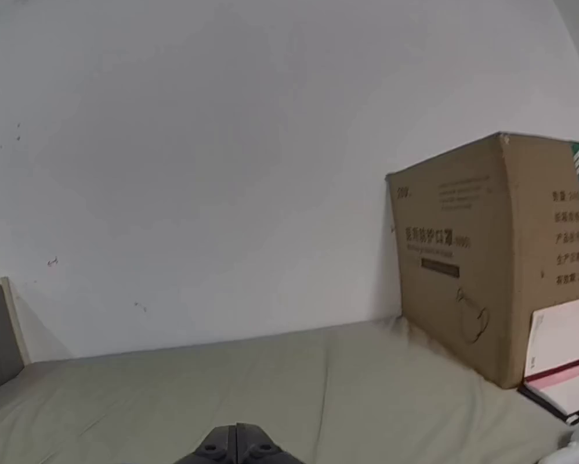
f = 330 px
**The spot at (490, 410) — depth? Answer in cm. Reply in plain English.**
The distance between the lens and the spot at (490, 410) is 47.8 centimeters.

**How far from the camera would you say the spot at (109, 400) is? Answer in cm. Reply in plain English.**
Looking through the camera, the spot at (109, 400) is about 65.7 centimeters away.

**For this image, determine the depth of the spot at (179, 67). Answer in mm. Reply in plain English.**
Relative to the camera, the spot at (179, 67) sits at a depth of 1071 millimeters.

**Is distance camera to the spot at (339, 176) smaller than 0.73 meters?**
no

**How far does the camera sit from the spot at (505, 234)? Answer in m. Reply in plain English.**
The z-distance from the camera to the spot at (505, 234) is 0.558 meters.

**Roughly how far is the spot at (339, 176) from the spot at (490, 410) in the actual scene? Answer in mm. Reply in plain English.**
Between the spot at (339, 176) and the spot at (490, 410), the distance is 841 millimeters.

